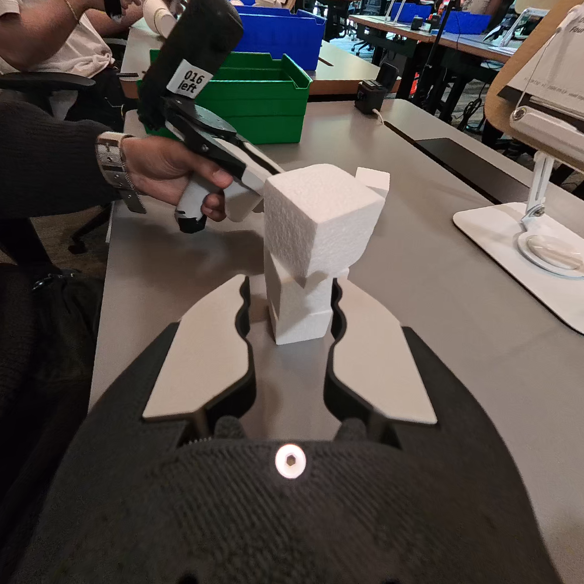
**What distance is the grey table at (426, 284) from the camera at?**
Estimated at 29.4 cm.

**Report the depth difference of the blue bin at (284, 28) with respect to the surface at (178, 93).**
38.2 cm behind.

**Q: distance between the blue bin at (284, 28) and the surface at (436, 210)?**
approx 63.1 cm

